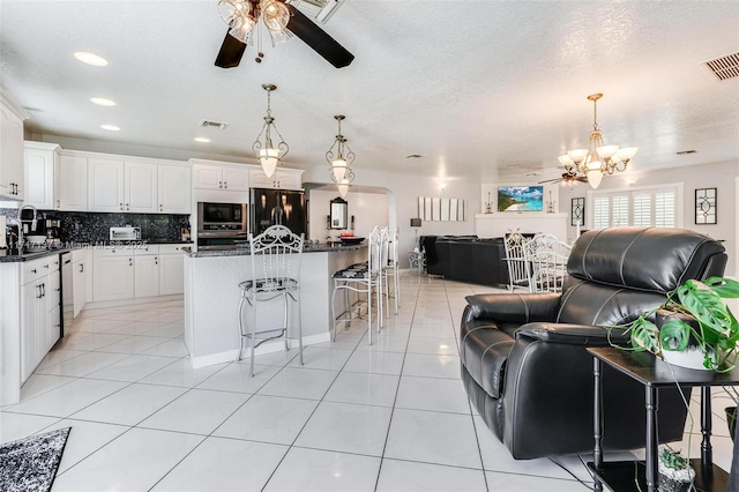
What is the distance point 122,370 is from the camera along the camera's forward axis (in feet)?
9.09

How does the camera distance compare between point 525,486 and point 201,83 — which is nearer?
point 525,486

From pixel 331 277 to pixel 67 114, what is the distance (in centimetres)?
380

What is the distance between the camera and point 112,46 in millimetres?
2633

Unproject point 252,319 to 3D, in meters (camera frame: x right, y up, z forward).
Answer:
(-1.04, -0.65, 3.11)

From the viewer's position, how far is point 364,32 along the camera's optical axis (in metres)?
2.46

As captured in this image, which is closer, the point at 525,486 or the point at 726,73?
the point at 525,486

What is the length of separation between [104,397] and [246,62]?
267cm

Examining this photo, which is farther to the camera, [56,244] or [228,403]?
[56,244]

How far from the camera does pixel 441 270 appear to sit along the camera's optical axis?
7.95m

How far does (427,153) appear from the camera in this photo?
631 centimetres

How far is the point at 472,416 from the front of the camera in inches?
81.5

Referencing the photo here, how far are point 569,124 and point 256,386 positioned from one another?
4802 mm

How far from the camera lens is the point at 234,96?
11.9ft

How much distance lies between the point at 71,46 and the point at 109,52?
24 cm

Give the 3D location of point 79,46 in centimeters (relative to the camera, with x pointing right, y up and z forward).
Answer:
(-218, 149, 263)

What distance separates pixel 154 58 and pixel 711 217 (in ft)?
33.7

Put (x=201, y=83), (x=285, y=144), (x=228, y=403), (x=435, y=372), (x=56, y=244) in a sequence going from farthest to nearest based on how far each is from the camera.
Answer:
(x=285, y=144) → (x=56, y=244) → (x=201, y=83) → (x=435, y=372) → (x=228, y=403)

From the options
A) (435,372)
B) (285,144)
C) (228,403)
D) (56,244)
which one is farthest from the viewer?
(285,144)

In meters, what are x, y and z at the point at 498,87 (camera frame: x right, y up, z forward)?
(1.26, 1.55, 3.43)

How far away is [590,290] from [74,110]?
5415 mm

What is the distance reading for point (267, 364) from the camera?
292cm

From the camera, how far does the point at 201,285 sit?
2875mm
